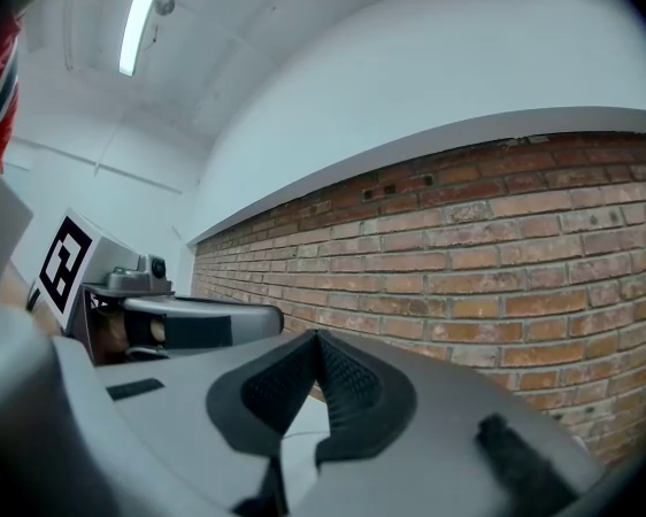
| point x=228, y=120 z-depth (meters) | 1.804 |
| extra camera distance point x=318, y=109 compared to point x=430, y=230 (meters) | 0.158 |
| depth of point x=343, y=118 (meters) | 0.489 |
